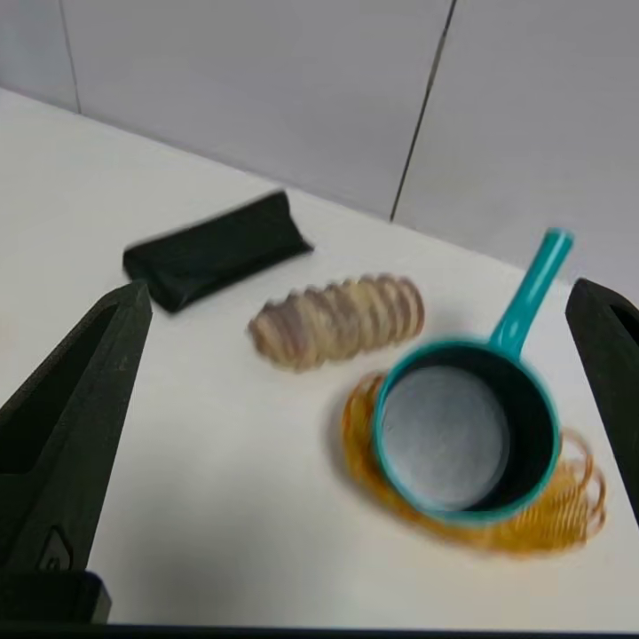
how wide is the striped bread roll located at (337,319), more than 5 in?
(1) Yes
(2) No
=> (2)
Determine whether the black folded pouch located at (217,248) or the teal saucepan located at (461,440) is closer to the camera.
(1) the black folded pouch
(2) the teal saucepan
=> (2)
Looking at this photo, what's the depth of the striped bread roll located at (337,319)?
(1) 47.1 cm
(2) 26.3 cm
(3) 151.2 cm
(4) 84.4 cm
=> (1)
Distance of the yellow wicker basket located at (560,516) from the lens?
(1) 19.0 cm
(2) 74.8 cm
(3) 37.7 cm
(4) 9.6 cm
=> (3)
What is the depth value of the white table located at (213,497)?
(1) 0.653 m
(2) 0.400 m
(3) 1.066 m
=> (2)
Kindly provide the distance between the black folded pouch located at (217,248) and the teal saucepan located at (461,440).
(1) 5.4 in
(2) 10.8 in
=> (2)
